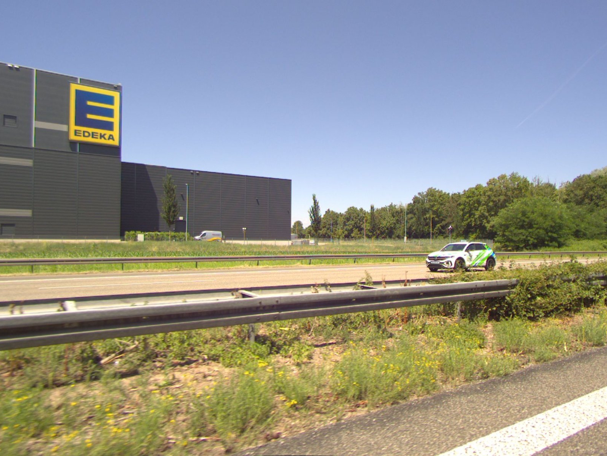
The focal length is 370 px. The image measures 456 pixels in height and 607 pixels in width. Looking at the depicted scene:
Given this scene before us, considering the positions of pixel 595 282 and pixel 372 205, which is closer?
pixel 595 282

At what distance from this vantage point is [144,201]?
251 feet

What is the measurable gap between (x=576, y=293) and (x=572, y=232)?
81815 mm

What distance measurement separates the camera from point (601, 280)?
9038 mm

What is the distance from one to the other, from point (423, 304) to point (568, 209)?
75.5 meters

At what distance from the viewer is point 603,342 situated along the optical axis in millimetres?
5369

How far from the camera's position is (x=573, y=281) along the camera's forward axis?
815 centimetres

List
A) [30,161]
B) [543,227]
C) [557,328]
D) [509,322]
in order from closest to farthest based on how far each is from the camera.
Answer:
[557,328]
[509,322]
[30,161]
[543,227]

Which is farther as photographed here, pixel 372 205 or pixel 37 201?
pixel 372 205

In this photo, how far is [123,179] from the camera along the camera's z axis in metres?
74.5

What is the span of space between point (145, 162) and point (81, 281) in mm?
69576

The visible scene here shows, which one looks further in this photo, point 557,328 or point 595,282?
point 595,282

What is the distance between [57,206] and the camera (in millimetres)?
63866

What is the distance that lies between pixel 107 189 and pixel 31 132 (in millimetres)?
14257

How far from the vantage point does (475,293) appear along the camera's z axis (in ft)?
21.4

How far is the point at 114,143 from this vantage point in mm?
68324

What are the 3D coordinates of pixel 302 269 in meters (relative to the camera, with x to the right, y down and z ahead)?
(-0.03, 2.11, 19.79)

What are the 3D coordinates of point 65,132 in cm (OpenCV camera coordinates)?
(-4154, -1589, 6464)

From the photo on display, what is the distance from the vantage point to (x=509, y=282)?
7.05 m

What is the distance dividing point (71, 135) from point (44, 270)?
189 feet

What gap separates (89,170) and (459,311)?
73.5 meters

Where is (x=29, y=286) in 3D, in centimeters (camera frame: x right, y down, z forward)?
(-879, 180, 1182)

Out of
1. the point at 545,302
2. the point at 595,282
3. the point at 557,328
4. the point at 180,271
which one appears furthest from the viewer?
the point at 180,271
